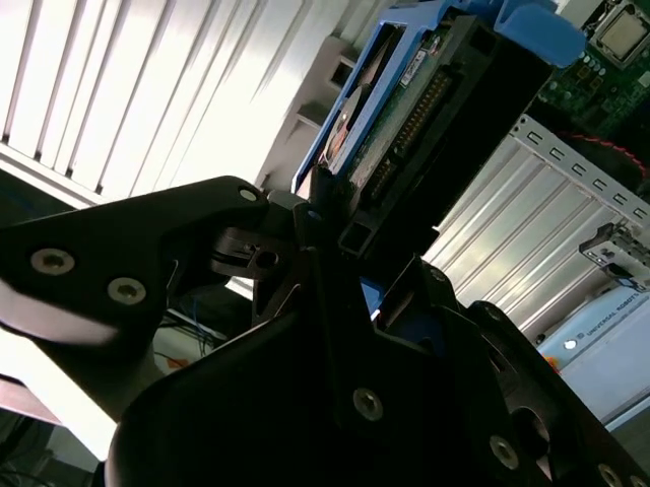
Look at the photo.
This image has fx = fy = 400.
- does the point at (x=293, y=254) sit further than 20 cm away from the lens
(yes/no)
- No
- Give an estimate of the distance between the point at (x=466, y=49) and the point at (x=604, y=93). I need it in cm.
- 40.8 cm
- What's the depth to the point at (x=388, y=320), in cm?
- 12.7 cm
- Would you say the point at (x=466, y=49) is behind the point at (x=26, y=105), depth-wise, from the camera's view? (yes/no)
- No
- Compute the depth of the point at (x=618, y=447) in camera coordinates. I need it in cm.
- 9.2 cm
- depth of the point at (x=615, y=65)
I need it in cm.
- 39.2 cm
